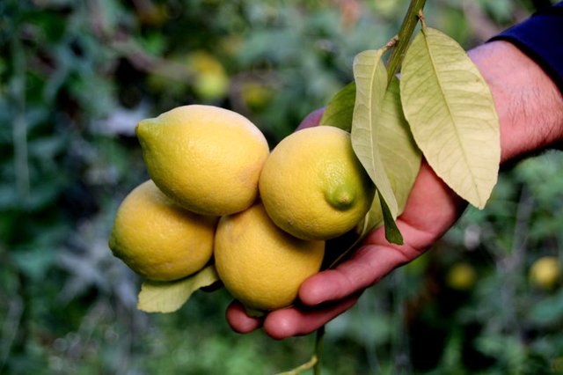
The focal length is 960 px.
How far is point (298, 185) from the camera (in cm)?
54.1
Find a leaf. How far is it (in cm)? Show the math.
Pixel: (451, 115)
Edge pixels: (423, 29), (483, 205)
Size in pixels = sqrt((483 - 423)^2 + (205 - 29)^2) = 186 px
Real size ≈ 11.1 cm
Depth = focal length * real size / size in pixels = 960 * 11.1 / 186 = 57.3 cm
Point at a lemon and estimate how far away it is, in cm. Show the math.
Pixel: (203, 158)
Edge pixels: (136, 128), (256, 180)
Size in pixels = sqrt((256 - 136)^2 + (180 - 128)^2) = 131 px
Real size ≈ 7.6 cm
Depth = focal length * real size / size in pixels = 960 * 7.6 / 131 = 55.7 cm
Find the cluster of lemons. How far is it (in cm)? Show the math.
Pixel: (238, 202)
Edge pixels: (117, 210), (370, 200)
Size in pixels = sqrt((370 - 117)^2 + (210 - 200)^2) = 253 px
Real size ≈ 14.9 cm
Depth = focal length * real size / size in pixels = 960 * 14.9 / 253 = 56.5 cm
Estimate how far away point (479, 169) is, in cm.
56.0
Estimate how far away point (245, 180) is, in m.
0.564
